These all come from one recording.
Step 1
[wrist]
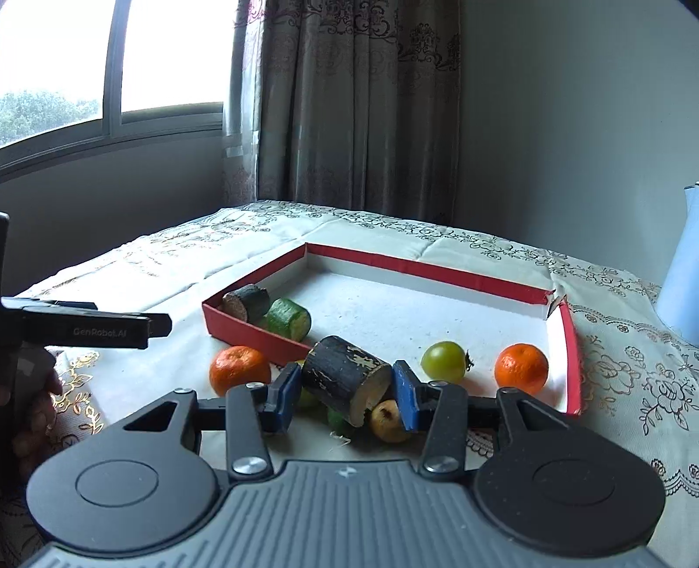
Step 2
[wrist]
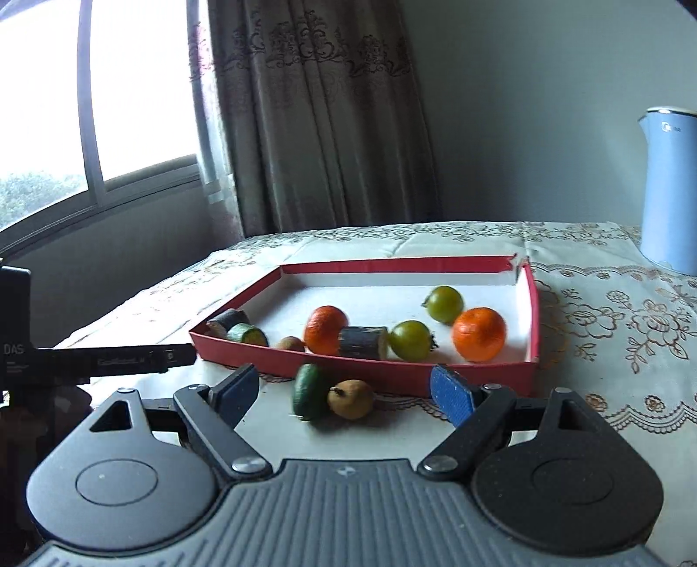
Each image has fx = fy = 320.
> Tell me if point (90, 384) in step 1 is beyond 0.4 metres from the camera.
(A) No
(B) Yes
(A) No
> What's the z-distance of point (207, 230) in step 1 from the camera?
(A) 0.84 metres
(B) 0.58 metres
(B) 0.58 metres
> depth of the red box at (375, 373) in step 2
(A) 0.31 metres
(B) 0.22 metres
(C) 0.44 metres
(B) 0.22 metres
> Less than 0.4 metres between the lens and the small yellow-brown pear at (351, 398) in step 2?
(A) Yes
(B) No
(A) Yes
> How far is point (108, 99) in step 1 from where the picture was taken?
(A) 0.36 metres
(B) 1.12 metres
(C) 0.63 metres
(C) 0.63 metres
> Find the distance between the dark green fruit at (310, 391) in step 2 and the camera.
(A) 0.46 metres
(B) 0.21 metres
(B) 0.21 metres
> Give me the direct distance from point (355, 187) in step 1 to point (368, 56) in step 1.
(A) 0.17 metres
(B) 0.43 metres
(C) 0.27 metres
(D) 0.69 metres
(B) 0.43 metres
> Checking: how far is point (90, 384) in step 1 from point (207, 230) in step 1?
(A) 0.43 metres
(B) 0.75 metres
(A) 0.43 metres
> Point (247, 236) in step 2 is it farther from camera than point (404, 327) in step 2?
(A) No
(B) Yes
(B) Yes
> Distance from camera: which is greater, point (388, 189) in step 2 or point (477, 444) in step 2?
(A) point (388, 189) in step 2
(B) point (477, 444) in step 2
(A) point (388, 189) in step 2
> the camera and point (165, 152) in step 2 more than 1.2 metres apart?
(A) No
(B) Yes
(A) No
